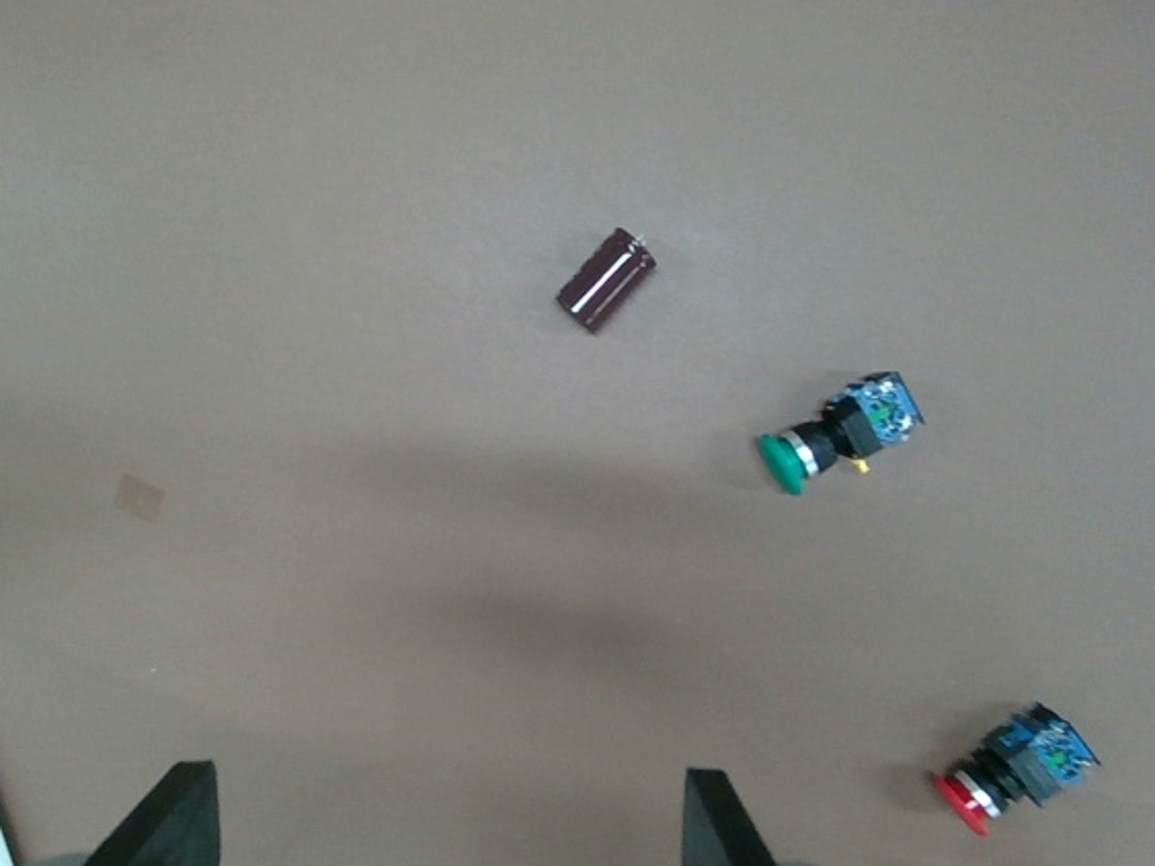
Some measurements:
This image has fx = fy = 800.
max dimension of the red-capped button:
7.7 centimetres
